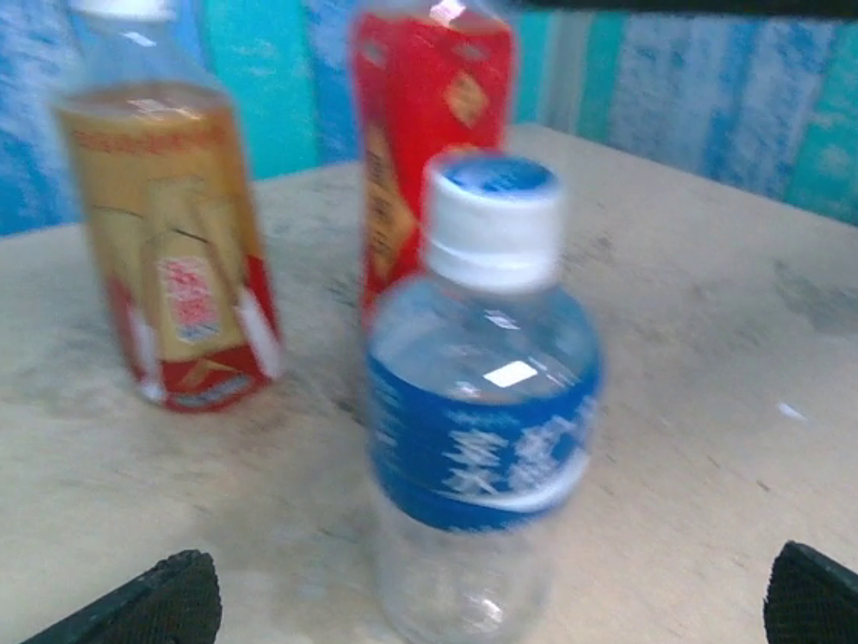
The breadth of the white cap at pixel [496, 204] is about 0.03 m.
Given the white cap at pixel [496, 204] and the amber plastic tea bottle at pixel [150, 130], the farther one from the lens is the amber plastic tea bottle.
